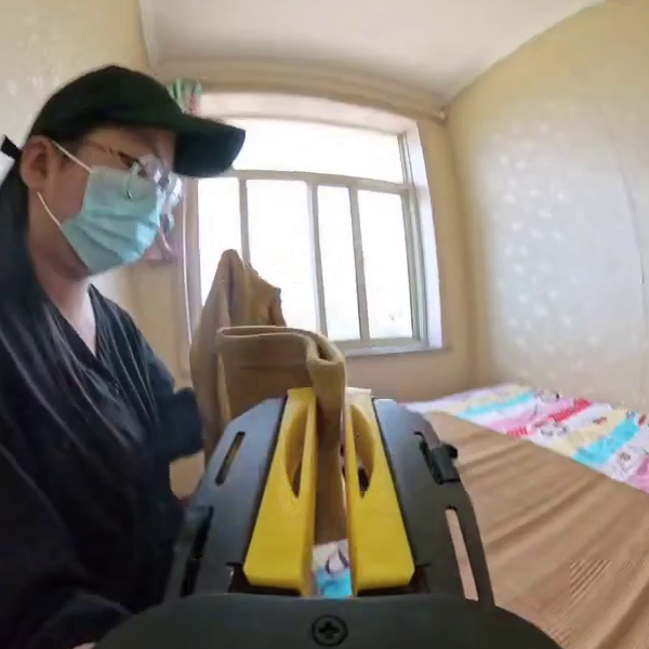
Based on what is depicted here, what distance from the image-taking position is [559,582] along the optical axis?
0.363 meters

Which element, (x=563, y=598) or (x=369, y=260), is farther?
(x=369, y=260)

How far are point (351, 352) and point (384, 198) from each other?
1.472 metres

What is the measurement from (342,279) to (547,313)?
62.87 inches

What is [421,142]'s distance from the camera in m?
2.545

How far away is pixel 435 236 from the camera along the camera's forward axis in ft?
8.256

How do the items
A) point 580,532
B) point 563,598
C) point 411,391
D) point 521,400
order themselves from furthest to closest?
point 411,391 → point 521,400 → point 580,532 → point 563,598

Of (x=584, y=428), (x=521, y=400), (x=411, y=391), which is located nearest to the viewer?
(x=584, y=428)

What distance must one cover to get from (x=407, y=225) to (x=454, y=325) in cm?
99.8

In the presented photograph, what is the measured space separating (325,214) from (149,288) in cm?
148.5

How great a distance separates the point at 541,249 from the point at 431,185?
3.665 ft

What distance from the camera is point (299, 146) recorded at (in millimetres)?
2477

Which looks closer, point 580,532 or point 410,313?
point 580,532

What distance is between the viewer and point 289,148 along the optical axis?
245.1 cm

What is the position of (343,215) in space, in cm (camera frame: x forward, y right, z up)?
(256.8, 15.7, 93.7)

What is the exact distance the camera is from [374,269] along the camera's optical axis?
8.547 ft

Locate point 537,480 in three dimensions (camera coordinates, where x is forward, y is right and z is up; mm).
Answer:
(790, 744, -493)

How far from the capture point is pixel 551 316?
1811 mm

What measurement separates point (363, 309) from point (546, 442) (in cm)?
172.5

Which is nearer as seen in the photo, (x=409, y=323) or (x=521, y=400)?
(x=521, y=400)

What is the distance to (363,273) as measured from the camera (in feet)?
8.411

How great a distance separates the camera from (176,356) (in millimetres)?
1978

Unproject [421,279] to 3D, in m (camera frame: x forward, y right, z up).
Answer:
(2.652, 0.853, 0.421)
